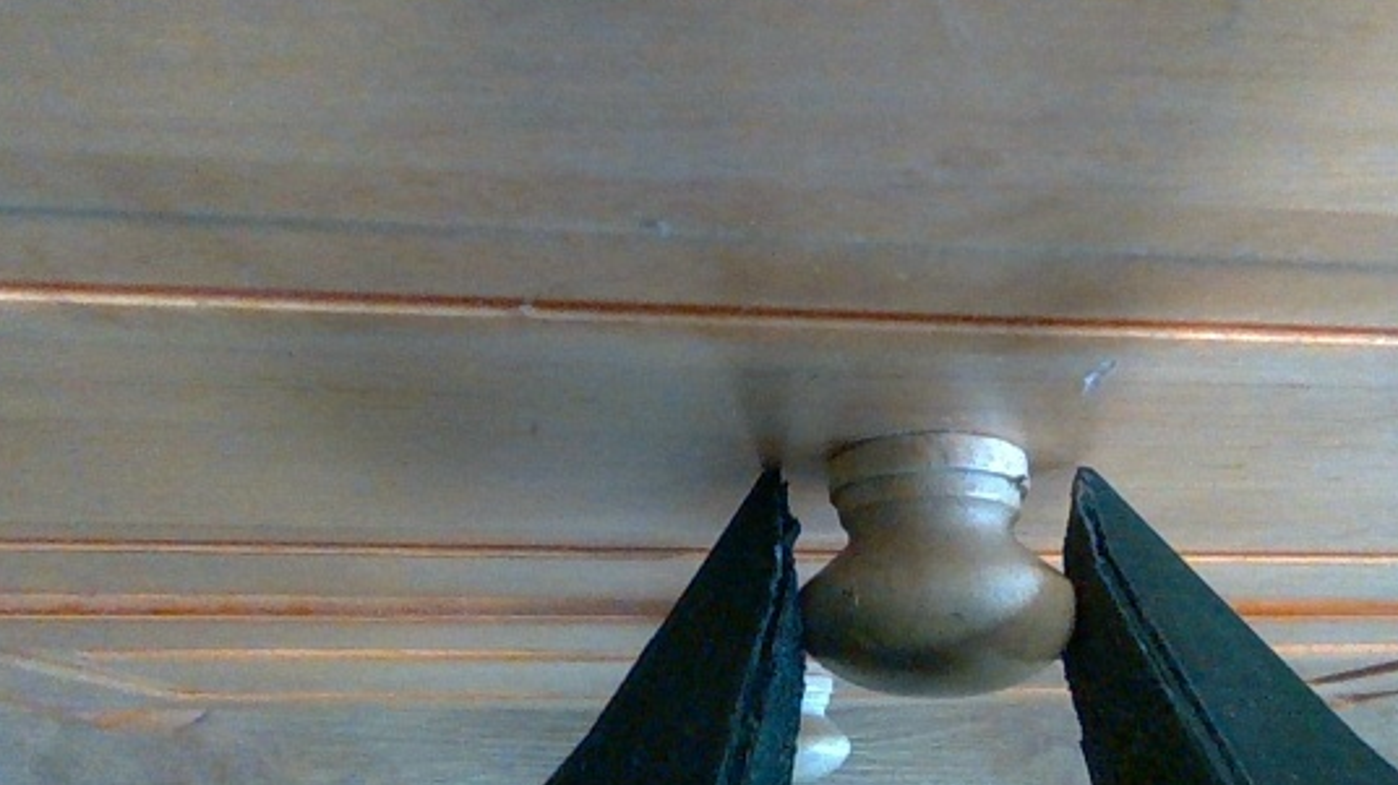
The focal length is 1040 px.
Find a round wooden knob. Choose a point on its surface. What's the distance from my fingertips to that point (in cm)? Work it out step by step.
Where the fingertips would meet: at (897, 499), depth ≈ 10.0 cm
Round wooden knob: at (937, 575), depth ≈ 8.3 cm
Forward = object depth - fingertip depth = 8.3 - 10.0 = -1.7 cm
Right of the fingertips ≈ 0.2 cm
Down from the fingertips ≈ 0.2 cm
Straight-line distance = √(forward² + right² + down²) = √((-1.7)² + 0.2² + 0.2²) = 1.7 cm
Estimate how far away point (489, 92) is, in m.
0.052
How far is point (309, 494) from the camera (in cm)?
9.6
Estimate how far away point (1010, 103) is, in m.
0.053
